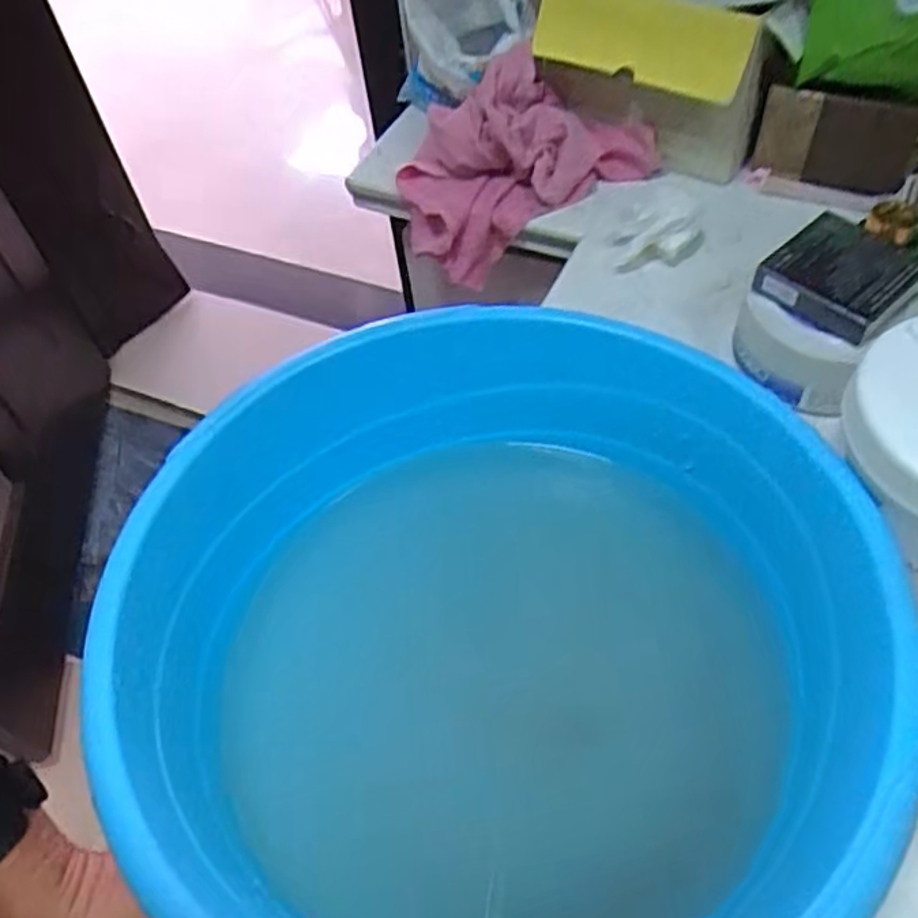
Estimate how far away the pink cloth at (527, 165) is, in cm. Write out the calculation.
Edges: (440, 265), (649, 127)
Actual size ≈ 20.1 cm
Size in the image = √((649 - 440)² + (265 - 127)²) = 250 px
Focal length ≈ 840 px
Depth = focal length · actual size / size in the image = 840 · 20.1 / 250 = 67.5 cm
